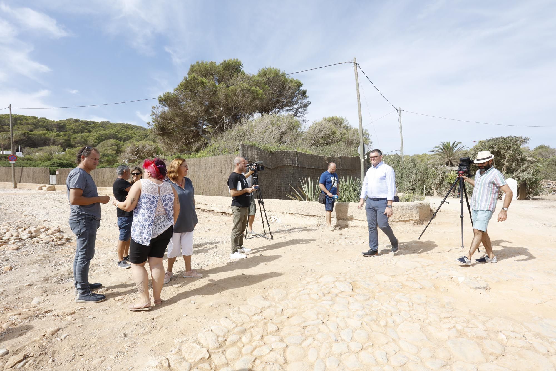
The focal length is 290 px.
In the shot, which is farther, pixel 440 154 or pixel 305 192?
pixel 440 154

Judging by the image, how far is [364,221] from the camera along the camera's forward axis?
6469 millimetres

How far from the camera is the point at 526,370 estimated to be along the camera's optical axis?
195 cm

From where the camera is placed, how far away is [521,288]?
3193mm

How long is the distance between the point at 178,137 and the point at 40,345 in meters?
20.9

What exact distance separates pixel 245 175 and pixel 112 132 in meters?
47.5

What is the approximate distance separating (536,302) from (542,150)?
51.0 metres

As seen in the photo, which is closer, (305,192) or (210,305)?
(210,305)

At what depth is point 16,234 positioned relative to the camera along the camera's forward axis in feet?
18.3

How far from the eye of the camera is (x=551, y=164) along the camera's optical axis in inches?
1005

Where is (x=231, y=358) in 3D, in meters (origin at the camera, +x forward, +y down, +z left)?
(2.15, 1.28, 0.34)

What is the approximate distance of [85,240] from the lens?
3082mm

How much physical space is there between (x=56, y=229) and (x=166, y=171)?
4.49 metres

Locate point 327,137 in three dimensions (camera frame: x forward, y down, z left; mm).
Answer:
(21578, -3546, -3700)

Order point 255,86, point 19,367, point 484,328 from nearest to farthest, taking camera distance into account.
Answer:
point 19,367 → point 484,328 → point 255,86

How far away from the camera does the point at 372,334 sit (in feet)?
7.84

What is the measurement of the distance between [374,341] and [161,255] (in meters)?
2.06

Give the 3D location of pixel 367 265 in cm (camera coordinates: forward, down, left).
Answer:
(407, 111, -125)

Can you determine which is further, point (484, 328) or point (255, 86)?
point (255, 86)

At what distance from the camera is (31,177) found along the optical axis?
859 inches

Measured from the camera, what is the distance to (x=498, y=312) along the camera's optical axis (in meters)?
2.73

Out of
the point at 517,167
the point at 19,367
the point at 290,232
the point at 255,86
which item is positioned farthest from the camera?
the point at 255,86

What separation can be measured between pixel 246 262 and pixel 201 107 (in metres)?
17.6
